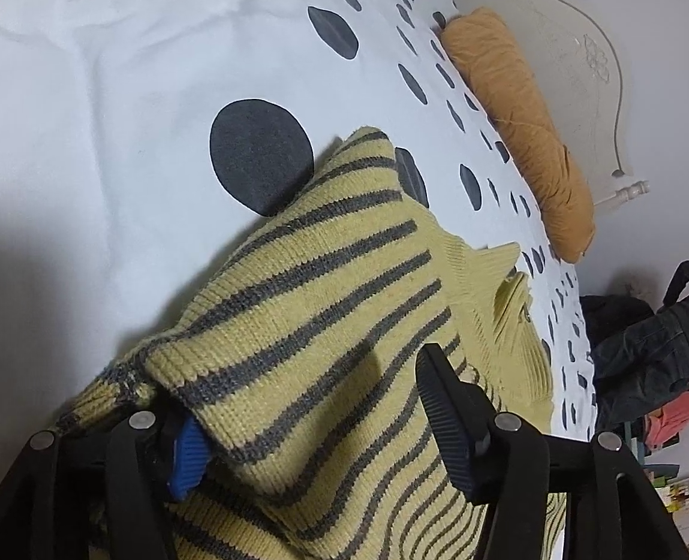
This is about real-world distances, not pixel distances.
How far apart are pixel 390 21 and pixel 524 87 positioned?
2.012 ft

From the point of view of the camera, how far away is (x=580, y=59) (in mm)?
1188

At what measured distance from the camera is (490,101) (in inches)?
33.58

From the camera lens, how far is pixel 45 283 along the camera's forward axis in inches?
2.97

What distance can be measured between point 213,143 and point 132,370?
9.6 cm

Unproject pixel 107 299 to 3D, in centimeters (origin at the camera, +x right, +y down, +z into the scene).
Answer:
(-6.8, 0.7, 9.0)

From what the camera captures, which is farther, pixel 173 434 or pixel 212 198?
pixel 212 198

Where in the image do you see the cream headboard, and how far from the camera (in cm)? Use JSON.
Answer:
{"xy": [573, 47], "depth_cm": 116.6}

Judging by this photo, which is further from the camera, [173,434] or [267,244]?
[267,244]

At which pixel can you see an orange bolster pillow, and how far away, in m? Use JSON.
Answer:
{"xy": [519, 119], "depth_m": 0.866}

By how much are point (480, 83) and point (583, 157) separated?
1063mm

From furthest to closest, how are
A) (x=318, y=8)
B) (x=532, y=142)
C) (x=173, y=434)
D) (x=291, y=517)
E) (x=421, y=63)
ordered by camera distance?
(x=532, y=142), (x=421, y=63), (x=318, y=8), (x=291, y=517), (x=173, y=434)

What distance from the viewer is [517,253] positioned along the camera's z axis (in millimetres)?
371

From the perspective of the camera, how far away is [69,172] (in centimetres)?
8.6

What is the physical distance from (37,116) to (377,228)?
0.136 m

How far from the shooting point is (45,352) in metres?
0.071

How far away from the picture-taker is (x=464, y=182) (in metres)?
0.408

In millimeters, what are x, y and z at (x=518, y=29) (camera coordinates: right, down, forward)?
(792, -1081, 1217)

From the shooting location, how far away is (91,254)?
3.51 inches
